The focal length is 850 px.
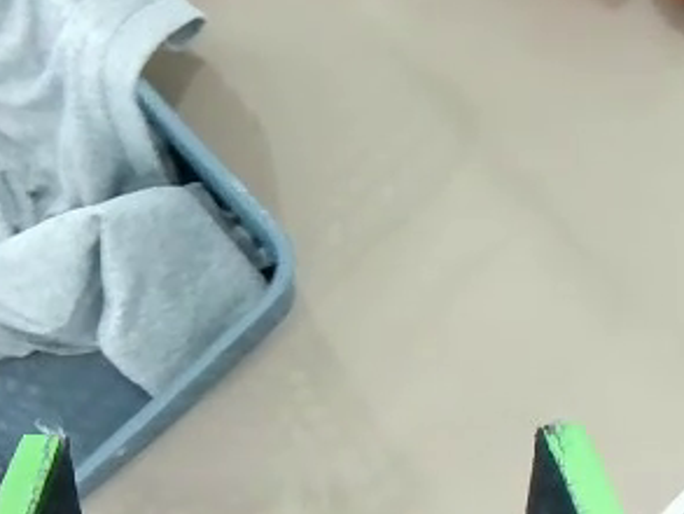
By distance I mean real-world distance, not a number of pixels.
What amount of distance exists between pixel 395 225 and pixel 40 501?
0.371 metres

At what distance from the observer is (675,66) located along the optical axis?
0.482 metres

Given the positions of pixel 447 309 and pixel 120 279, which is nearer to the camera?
pixel 120 279

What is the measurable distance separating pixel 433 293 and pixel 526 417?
0.287 feet

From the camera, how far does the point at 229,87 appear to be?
1.630ft

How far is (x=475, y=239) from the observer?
1.558ft

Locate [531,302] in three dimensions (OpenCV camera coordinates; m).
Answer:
(0.106, 0.026, 0.468)

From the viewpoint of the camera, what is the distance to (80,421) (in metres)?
0.468

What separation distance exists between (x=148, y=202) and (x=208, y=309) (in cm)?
6.5

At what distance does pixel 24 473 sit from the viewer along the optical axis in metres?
0.124

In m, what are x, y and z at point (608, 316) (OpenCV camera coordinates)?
(0.151, 0.035, 0.465)

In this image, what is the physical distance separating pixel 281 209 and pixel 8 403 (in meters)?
0.200

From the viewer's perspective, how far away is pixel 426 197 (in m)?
0.480

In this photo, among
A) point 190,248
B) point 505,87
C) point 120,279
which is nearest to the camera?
point 120,279

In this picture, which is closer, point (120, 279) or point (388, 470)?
point (120, 279)

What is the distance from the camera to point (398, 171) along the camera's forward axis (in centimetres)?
48.3

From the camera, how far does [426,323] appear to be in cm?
47.0

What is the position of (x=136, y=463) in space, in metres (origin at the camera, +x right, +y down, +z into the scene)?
(-0.116, 0.121, 0.469)

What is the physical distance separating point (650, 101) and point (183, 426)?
0.333 metres

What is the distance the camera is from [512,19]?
1.614 feet

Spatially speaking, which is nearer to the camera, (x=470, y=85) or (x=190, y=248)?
(x=190, y=248)

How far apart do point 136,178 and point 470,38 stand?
0.215 metres

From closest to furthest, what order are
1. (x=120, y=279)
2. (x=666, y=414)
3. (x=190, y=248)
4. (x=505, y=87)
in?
(x=120, y=279) < (x=190, y=248) < (x=666, y=414) < (x=505, y=87)
